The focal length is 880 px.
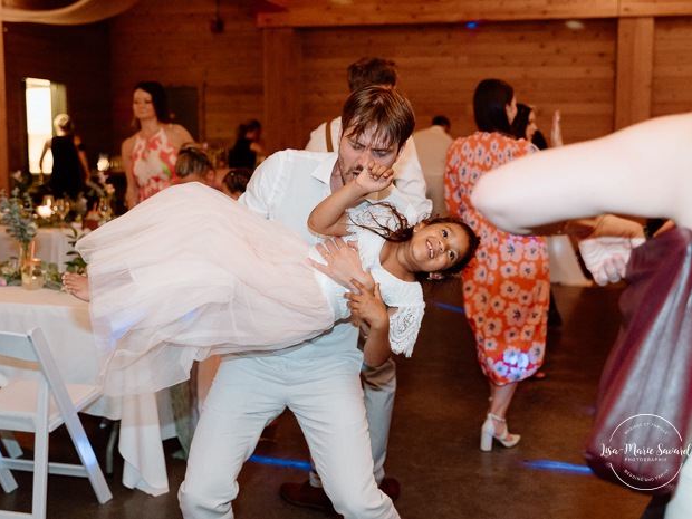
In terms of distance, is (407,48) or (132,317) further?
(407,48)

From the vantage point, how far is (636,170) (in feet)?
4.00

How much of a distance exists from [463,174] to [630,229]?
272 cm

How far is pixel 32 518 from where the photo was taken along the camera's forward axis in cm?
309

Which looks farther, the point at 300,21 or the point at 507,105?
the point at 300,21

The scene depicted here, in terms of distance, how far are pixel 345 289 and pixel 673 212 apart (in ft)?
3.90

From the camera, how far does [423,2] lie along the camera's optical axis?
427 inches

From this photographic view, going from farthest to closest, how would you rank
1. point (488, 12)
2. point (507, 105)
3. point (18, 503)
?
point (488, 12) > point (507, 105) > point (18, 503)

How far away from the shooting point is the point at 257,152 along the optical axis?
9814mm

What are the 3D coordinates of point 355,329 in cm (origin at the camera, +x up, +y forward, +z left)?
(-20, 256, -3)

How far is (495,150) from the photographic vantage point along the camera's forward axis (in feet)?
13.5

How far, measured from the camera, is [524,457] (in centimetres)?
407

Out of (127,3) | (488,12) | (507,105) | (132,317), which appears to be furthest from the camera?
(488,12)

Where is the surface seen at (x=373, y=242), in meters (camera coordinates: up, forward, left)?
(0.05, 2.43, -0.08)

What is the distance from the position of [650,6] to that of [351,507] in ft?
30.4

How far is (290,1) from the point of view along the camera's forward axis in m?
11.2

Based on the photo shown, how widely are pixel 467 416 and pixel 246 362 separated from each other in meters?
2.46

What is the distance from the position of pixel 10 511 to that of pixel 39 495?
25 cm

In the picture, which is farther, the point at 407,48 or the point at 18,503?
the point at 407,48

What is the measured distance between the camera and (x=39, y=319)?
3.60 metres

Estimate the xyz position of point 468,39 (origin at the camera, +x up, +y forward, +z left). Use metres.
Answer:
(2.77, 11.12, -1.54)

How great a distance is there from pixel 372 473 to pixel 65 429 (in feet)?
8.07

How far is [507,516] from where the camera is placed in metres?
3.43
